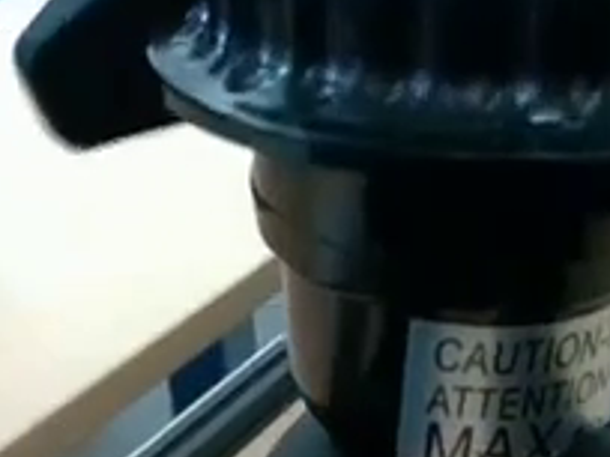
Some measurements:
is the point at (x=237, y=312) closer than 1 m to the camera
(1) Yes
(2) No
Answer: 1
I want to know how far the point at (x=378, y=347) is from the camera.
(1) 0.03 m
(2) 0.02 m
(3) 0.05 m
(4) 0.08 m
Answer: 4
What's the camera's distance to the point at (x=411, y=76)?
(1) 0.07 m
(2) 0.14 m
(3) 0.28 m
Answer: 1
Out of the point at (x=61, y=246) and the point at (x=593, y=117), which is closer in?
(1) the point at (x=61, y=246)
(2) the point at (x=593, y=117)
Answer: 2
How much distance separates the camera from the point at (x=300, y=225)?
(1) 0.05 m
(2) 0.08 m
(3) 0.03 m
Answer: 2
